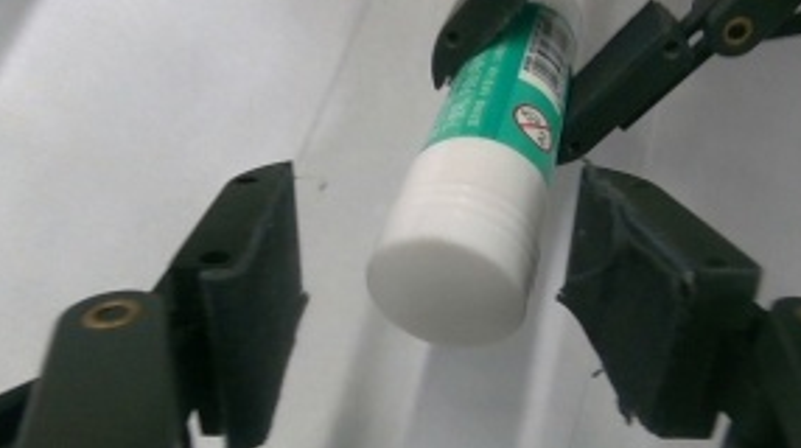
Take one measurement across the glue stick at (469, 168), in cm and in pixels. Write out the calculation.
Real size ≈ 2.2 cm
Endpoints: (419, 157), (547, 187)
Size in the image = √((547 - 419)² + (187 - 157)²) = 131 px
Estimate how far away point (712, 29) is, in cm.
11.9
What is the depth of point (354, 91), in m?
0.178
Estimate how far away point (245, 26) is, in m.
0.183
